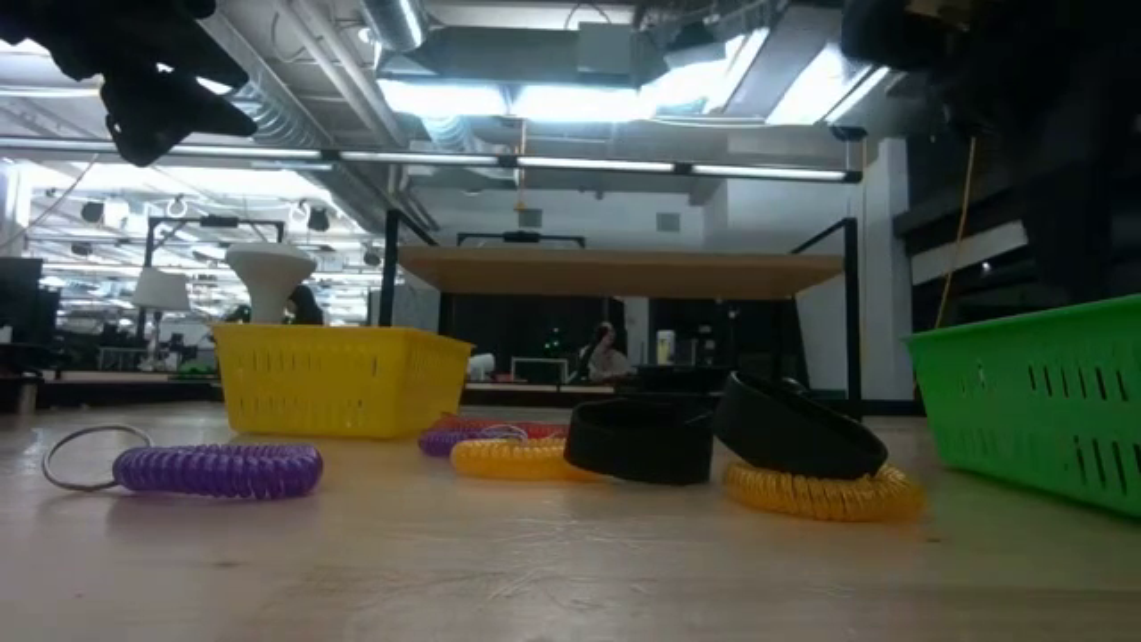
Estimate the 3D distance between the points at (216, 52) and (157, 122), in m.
0.071
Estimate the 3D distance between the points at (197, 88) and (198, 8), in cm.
7.2
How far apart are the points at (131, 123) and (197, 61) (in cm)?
8.2
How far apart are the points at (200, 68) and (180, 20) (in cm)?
2.9
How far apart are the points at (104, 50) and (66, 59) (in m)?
0.020
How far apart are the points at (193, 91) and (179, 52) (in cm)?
5.8
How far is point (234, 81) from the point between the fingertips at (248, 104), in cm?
2.2
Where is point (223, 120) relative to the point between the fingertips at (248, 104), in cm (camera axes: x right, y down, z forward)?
-2.1, 0.6, 1.0
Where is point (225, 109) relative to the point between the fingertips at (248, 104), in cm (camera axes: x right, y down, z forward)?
-2.3, -0.2, 1.5
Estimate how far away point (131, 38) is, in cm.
31.2
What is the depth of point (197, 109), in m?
0.364
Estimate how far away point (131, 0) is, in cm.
31.8
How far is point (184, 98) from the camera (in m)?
0.367
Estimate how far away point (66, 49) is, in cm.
33.2
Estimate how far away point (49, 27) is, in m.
0.321
